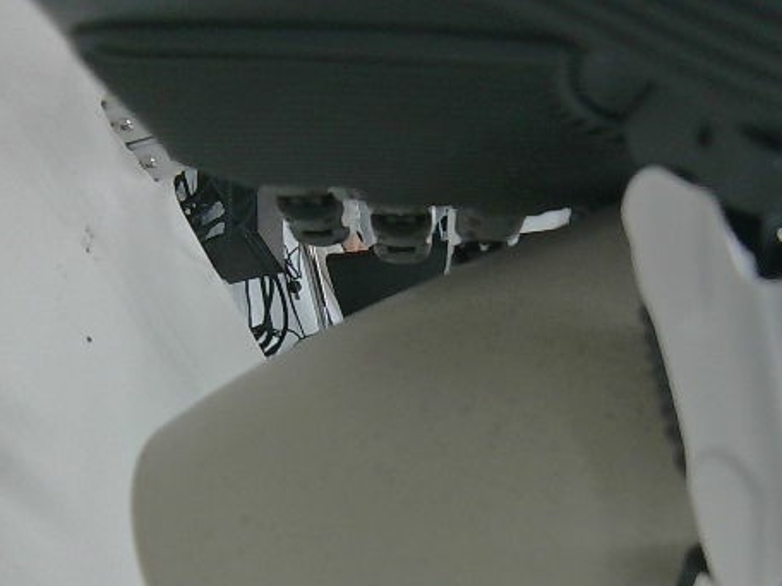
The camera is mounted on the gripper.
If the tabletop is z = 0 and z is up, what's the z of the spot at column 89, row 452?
0 mm
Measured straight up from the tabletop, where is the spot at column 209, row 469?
202 mm
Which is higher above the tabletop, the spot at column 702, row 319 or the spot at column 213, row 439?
the spot at column 702, row 319
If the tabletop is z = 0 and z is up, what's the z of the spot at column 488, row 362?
251 mm
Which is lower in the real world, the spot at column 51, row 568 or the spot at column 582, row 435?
the spot at column 51, row 568
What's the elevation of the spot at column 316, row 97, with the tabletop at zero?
240 mm
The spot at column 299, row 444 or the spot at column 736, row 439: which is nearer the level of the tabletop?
the spot at column 299, row 444
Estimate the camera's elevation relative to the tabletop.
259 mm
